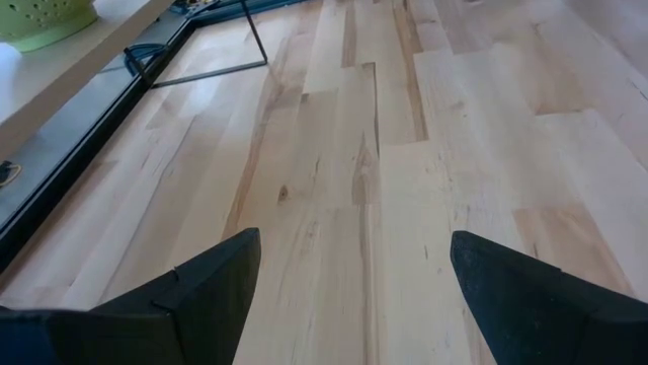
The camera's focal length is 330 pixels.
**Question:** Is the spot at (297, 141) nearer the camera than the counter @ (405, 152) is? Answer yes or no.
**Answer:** no

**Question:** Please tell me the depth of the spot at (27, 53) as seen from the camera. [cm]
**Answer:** 23.3

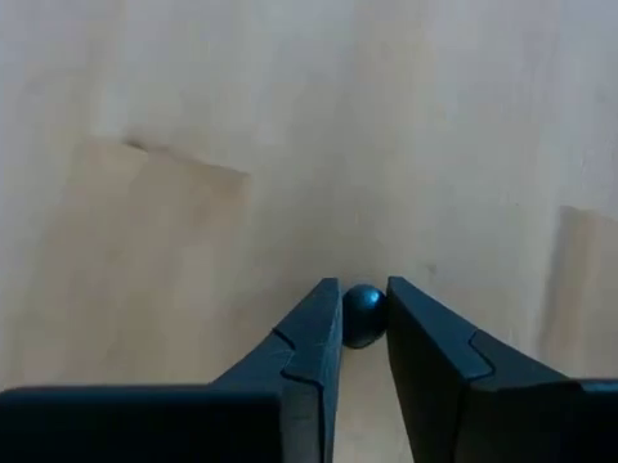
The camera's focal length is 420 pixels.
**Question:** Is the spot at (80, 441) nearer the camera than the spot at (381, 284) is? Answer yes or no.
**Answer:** yes

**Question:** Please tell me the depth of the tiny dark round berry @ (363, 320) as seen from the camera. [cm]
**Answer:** 9.9

